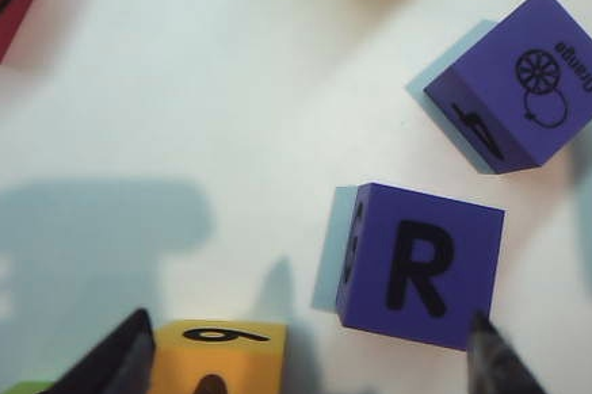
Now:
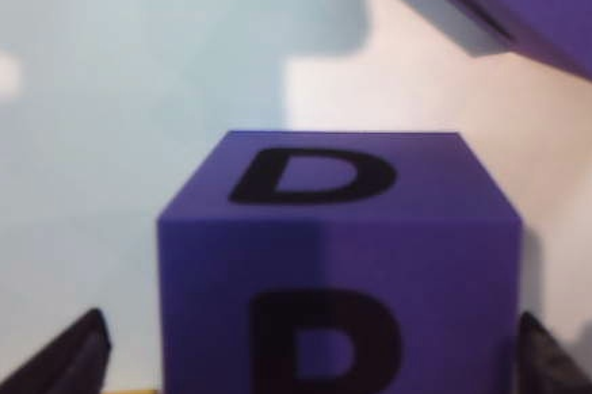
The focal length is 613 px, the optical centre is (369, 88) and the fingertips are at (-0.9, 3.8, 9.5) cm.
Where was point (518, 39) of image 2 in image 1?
[504, 157]
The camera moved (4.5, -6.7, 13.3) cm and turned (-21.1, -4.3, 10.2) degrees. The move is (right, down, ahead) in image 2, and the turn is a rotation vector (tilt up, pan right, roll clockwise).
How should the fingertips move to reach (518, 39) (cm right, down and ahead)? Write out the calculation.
Match in image 1: (504, 157)
Lens distortion: small
With the camera's turn undone = (504, 157) rotated by (21.1, 4.3, -10.2) degrees = (549, -104)
Parallax in y = -104 - 39 = -143 px
Pixels from centre = -104 - 88 = -192 px
Depth = (focal length * move down - pixels from centre * move ahead) / parallax = (613 * (-6.7) - (-192) * 13.3) / (-143) = (-4107.1 - (-2553.6)) / (-143) = -1553.5 / (-143) = 10.9 cm
Right of the camera = (x - centre x) * depth / focal length = (518 - 369) * 10.9 / 613 = 2.6 cm
Down from the camera = (y - centre y) * depth / focal length = (39 - 88) * 10.9 / 613 = -0.9 cm
Offset = (right, down, depth) - fingertips = (2.6, -0.9, 10.9) - (-0.9, 3.8, 9.5) = (3.5, -4.7, 1.4) cm
Would the fingertips close on that exact spot? no
